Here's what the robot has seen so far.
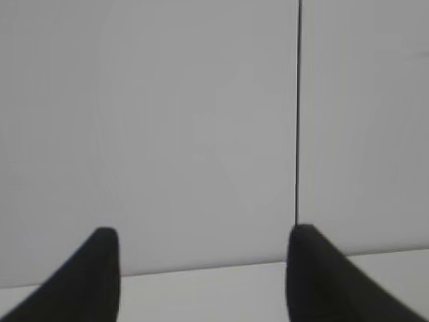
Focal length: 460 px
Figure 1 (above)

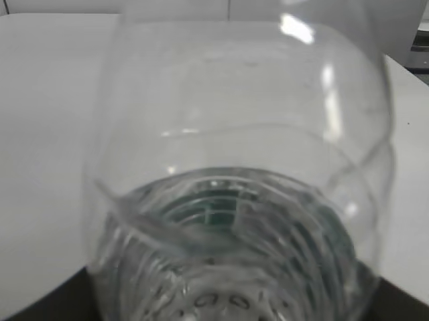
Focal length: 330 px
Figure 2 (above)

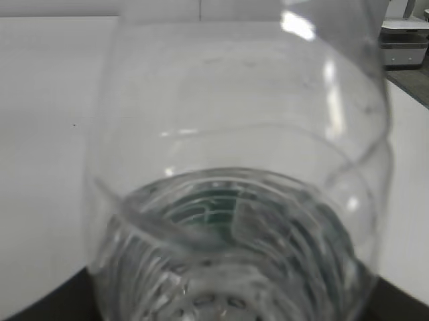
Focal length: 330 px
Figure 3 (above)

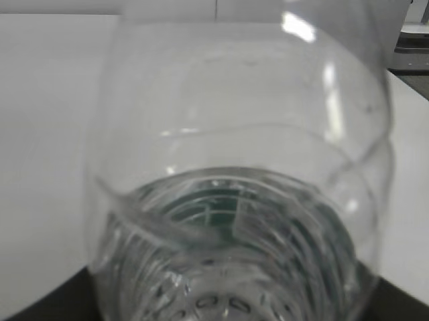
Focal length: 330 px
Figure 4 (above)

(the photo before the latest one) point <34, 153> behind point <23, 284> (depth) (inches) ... 3.1
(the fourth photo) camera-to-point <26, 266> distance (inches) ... 6.5
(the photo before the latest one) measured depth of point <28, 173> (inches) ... 8.4
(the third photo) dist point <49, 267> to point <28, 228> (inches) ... 1.2
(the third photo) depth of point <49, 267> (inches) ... 6.3
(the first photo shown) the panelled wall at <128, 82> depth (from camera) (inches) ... 17.7
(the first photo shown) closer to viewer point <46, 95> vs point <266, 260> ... point <46, 95>
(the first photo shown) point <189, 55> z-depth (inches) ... 17.6
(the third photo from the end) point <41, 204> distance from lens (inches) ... 8.4
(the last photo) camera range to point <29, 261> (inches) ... 6.6
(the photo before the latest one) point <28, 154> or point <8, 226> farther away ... point <28, 154>
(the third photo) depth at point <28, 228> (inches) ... 7.0
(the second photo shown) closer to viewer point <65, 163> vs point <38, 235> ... point <38, 235>
